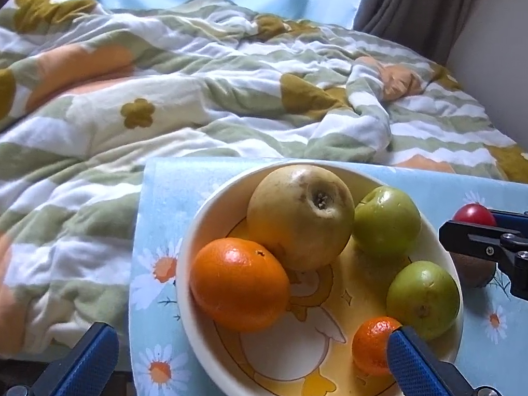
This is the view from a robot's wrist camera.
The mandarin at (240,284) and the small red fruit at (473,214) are 15.3cm apart.
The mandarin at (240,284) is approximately 5.6cm in width.
